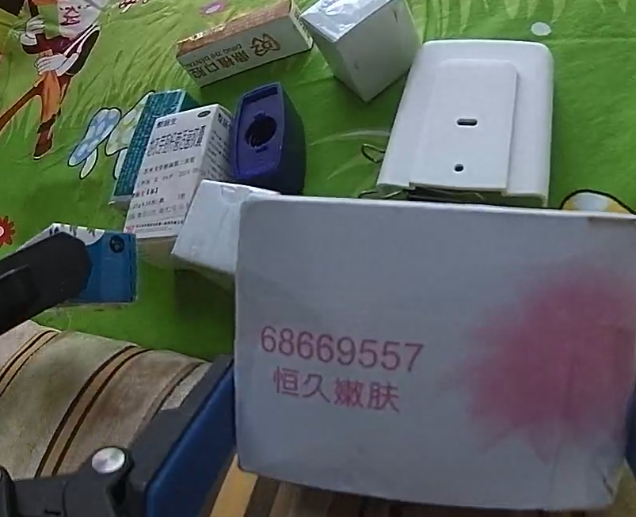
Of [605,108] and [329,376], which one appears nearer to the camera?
[329,376]

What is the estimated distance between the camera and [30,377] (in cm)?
19.5

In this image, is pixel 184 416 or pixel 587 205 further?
pixel 587 205

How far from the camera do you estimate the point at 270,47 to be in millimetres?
259

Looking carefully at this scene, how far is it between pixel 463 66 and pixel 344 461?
0.157 meters

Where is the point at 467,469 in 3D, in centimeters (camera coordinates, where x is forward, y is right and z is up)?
(9.1, 2.9, -4.5)

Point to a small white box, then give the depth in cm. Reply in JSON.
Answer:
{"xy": [212, 222], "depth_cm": 18.3}

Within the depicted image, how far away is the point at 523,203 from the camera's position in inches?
6.07

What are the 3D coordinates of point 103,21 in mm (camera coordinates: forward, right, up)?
(421, -232, 228)

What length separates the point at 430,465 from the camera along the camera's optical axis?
0.093 meters

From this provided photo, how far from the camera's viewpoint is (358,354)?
0.321 feet

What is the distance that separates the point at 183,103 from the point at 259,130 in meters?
0.059

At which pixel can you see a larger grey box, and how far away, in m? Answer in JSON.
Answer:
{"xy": [438, 350], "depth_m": 0.093}

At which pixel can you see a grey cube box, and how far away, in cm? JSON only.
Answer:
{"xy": [362, 28], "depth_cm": 19.2}

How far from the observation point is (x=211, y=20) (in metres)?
0.321

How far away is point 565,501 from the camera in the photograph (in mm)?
85

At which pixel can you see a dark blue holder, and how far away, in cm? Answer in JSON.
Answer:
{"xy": [266, 135], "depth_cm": 22.8}

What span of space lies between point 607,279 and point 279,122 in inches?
6.46

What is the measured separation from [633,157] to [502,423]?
13.7cm

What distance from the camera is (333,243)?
0.101 meters

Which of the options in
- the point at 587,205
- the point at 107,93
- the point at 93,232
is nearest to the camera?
the point at 93,232
